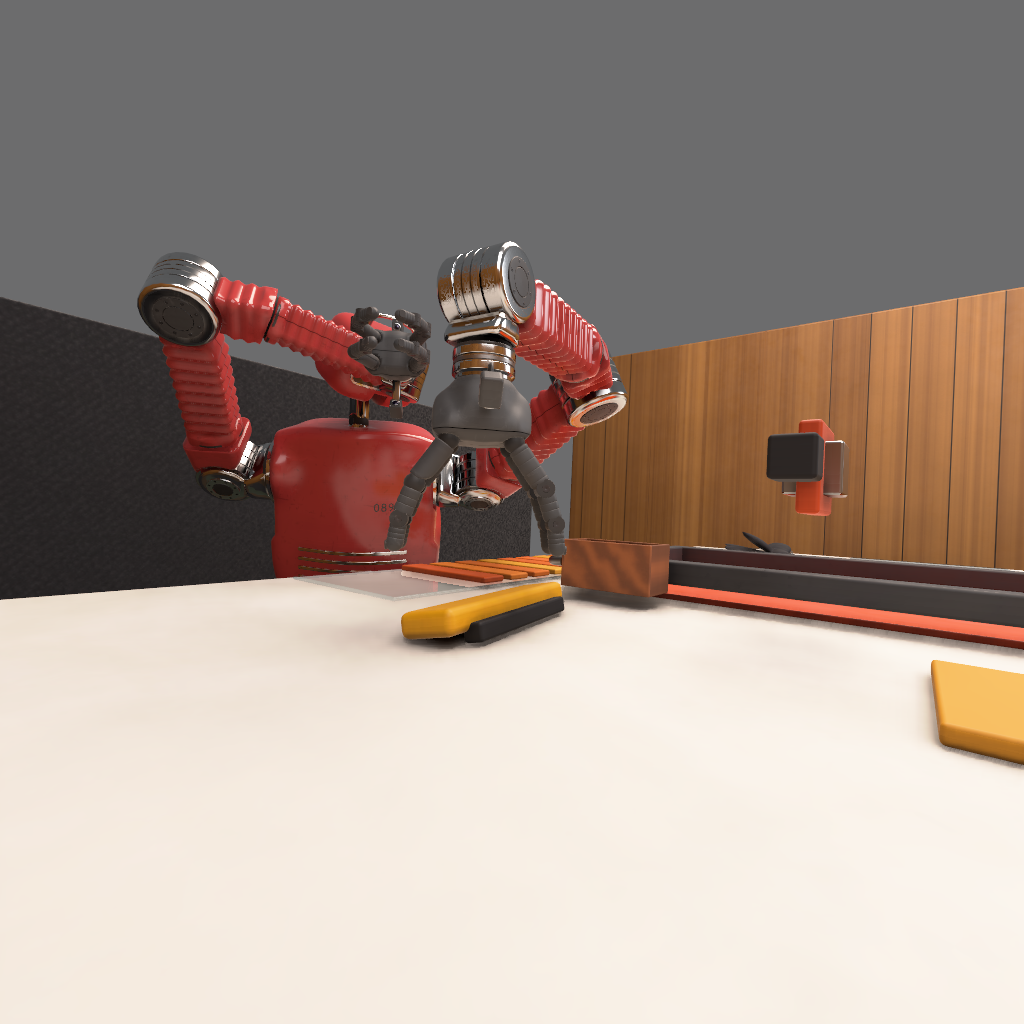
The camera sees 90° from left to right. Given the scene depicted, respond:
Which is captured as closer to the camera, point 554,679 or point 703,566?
point 554,679

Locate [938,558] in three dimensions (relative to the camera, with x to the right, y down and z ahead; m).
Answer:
(1.712, 0.187, 2.048)

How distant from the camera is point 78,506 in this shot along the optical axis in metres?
1.545

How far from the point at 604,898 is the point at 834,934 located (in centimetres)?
5.9

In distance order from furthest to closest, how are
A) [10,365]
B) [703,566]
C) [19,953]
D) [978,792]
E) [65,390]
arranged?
[65,390] > [10,365] > [703,566] > [978,792] > [19,953]

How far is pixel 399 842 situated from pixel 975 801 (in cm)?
22.3

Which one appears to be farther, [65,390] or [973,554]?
[973,554]

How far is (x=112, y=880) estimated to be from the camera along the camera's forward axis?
0.463ft

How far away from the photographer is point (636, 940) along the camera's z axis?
129 millimetres

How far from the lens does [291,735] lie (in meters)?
0.234

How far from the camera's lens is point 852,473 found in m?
2.234

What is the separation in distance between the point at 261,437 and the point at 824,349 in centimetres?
244.9

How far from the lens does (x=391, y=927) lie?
0.129 metres

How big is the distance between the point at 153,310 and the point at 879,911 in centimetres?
88.8

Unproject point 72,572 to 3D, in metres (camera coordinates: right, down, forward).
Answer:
(-1.326, 0.182, 1.539)

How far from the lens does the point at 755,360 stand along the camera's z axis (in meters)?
2.491

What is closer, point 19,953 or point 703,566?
point 19,953

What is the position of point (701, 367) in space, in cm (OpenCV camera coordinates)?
(98.5, -75.1, 265.2)

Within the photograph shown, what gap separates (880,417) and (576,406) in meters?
2.079

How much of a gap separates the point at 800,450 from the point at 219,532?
1958 mm

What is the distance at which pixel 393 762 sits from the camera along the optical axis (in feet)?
0.699

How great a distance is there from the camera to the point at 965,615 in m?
0.477

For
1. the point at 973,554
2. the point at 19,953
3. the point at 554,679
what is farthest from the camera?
the point at 973,554
